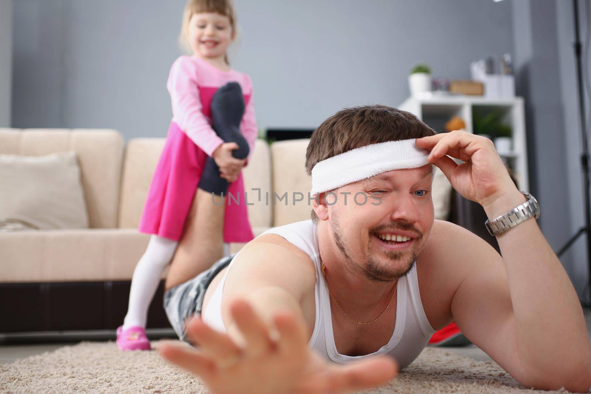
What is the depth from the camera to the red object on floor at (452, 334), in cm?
184.7
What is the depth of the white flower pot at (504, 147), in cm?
377.0
